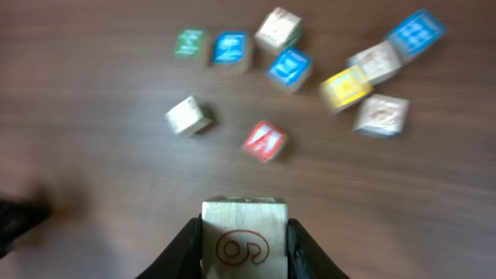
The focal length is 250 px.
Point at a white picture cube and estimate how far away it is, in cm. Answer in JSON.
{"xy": [277, 35], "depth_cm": 26.1}
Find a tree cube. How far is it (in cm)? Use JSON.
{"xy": [383, 108], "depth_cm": 22.9}
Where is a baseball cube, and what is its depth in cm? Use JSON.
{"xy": [187, 119], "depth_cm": 27.9}
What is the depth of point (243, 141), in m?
0.291
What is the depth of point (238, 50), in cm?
27.1
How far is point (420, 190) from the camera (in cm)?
24.2
